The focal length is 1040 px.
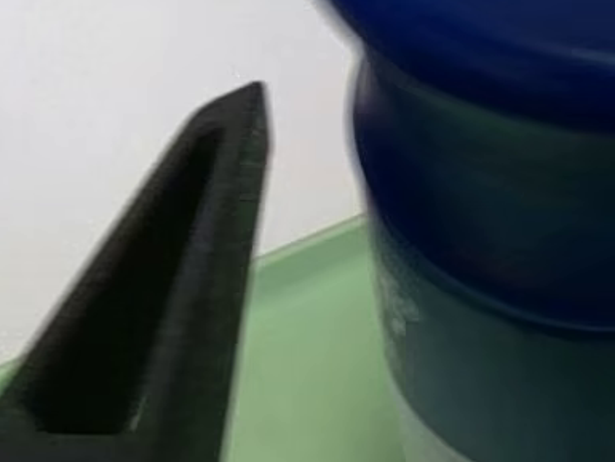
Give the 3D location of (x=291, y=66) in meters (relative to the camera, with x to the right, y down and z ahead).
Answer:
(-0.004, -0.048, 0.300)

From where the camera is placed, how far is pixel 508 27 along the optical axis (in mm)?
62

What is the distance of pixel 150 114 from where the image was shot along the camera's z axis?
0.297 m

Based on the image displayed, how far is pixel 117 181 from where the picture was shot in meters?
0.286

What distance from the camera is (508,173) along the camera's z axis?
0.240ft

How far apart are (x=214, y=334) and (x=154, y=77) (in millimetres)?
218

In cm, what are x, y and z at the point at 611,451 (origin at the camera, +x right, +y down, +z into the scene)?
(3.1, 2.3, 10.5)

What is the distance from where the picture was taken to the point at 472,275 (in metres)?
0.086

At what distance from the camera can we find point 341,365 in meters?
0.246

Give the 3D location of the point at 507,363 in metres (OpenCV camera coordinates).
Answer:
(0.019, 0.012, 0.095)

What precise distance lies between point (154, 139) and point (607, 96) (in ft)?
0.786

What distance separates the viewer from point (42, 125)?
0.300 metres

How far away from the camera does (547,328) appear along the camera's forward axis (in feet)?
0.286

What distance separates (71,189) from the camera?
28.7 cm

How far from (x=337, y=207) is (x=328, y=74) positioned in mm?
46
